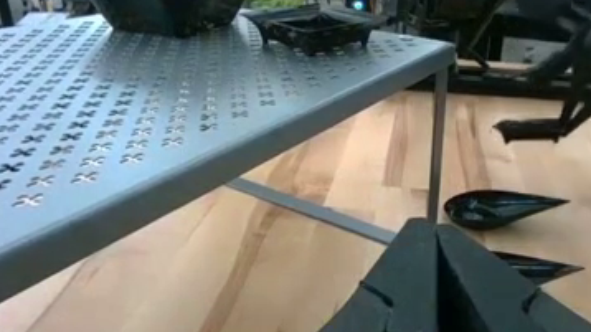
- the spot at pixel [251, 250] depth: 414 mm.
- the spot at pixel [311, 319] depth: 344 mm.
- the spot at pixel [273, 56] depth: 300 mm.
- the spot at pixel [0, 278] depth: 143 mm.
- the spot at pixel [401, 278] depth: 77 mm.
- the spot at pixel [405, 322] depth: 65 mm.
